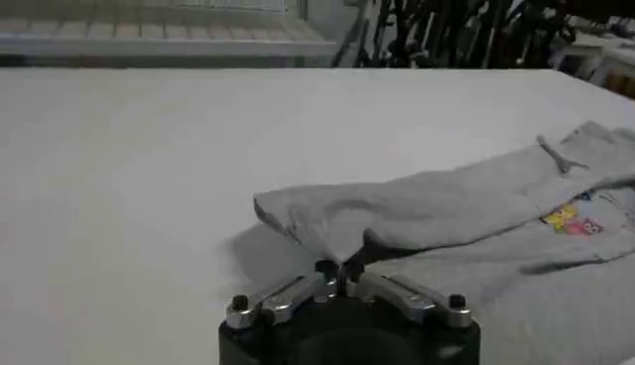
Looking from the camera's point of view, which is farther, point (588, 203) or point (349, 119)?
point (349, 119)

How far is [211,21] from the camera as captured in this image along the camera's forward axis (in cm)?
100.8

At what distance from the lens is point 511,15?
1475 mm

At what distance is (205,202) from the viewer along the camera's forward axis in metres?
0.292

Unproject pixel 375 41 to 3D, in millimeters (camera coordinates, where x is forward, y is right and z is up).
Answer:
(1146, 201, 511)

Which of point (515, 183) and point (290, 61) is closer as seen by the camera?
point (515, 183)

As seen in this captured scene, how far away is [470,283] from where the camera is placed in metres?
0.232

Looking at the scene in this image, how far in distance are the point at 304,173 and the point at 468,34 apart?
153.4 centimetres

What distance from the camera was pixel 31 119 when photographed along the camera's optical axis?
359 mm

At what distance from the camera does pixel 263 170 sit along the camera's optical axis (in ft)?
1.118

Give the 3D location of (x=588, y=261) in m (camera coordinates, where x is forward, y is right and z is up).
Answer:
(0.275, 0.229, -0.063)

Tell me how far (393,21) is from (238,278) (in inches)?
44.45

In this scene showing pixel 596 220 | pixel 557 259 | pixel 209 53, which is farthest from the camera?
pixel 209 53

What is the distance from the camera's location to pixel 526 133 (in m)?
0.505

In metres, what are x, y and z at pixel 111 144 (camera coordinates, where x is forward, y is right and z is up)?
(0.343, -0.218, 0.045)

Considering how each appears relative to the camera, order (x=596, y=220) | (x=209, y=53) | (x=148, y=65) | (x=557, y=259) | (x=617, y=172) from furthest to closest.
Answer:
(x=148, y=65), (x=209, y=53), (x=617, y=172), (x=596, y=220), (x=557, y=259)

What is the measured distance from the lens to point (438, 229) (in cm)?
27.8

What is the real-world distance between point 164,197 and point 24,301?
0.383 feet

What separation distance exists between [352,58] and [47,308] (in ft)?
4.318

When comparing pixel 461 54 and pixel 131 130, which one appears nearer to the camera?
pixel 131 130

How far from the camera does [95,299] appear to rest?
0.210m

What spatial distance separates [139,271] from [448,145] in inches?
15.14

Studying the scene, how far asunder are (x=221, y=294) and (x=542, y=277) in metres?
0.238
